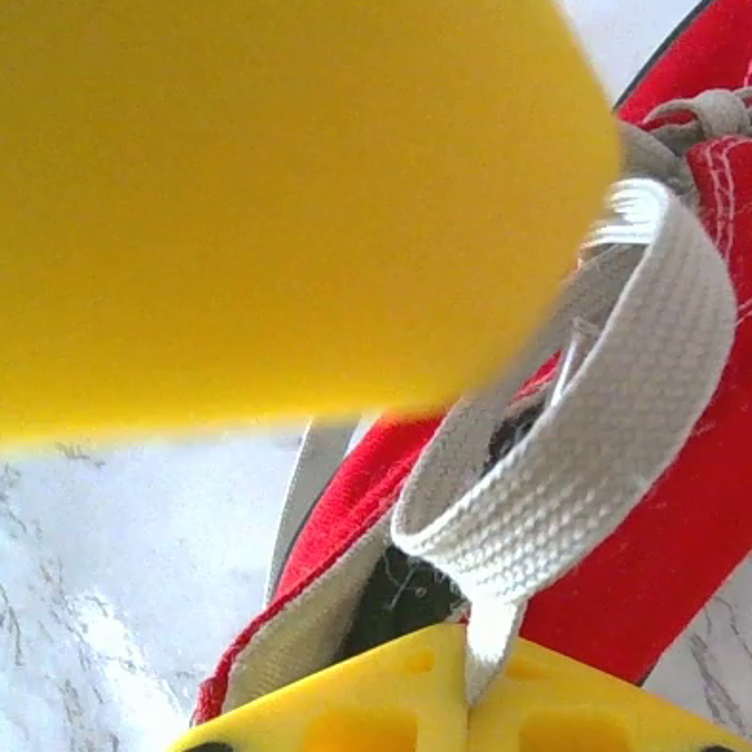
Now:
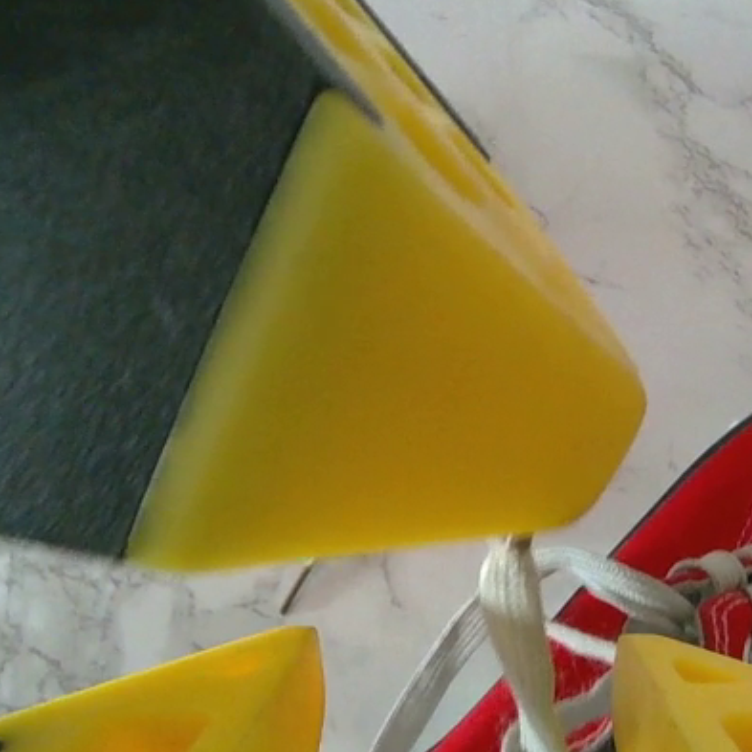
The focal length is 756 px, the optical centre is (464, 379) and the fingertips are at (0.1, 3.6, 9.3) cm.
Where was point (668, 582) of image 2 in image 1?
[645, 127]
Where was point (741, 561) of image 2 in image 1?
[743, 100]
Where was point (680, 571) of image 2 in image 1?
[659, 114]
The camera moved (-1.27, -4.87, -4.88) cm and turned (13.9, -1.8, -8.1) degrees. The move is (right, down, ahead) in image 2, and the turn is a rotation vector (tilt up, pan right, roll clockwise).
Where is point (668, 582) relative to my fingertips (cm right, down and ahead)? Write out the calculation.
Match in image 1: (645, 127)
Lens distortion: small
Corrected for the turn = (645, 127) rotated by (-13.9, 1.8, 8.1) degrees = (682, 345)
Shift in y = 345 - 582 = -237 px
Pixels from centre = 345 - 379 = -34 px
Depth = (focal length · move down - pixels from centre · move ahead) / shift = (756 · (-4.87) - (-34) · (-4.88)) / (-237) = (-3681.72 - 165.92) / (-237) = -3847.64 / (-237) = 16.2 cm
Right of the camera = (x - centre x) · depth / focal length = (668 - 464) · 16.2 / 756 = 4.4 cm
Down from the camera = (y - centre y) · depth / focal length = (582 - 379) · 16.2 / 756 = 4.3 cm
Offset = (right, down, depth) - fingertips = (4.4, 4.3, 16.2) - (0.1, 3.6, 9.3) = (4.3, 0.7, 6.9) cm
Between the fingers? no
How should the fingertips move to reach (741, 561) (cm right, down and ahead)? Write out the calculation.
Match in image 1: (743, 100)
Lens distortion: small
Corrected for the turn = (743, 100) rotated by (-13.9, 1.8, 8.1) degrees = (778, 333)
Shift in y = 333 - 561 = -228 px
Pixels from centre = 333 - 379 = -46 px
Depth = (focal length · move down - pixels from centre · move ahead) / shift = (756 · (-4.87) - (-46) · (-4.88)) / (-228) = (-3681.72 - 224.48) / (-228) = -3906.2 / (-228) = 17.1 cm
Right of the camera = (x - centre x) · depth / focal length = (741 - 464) · 17.1 / 756 = 6.3 cm
Down from the camera = (y - centre y) · depth / focal length = (561 - 379) · 17.1 / 756 = 4.1 cm
Offset = (right, down, depth) - fingertips = (6.3, 4.1, 17.1) - (0.1, 3.6, 9.3) = (6.2, 0.5, 7.8) cm
Between the fingers? no
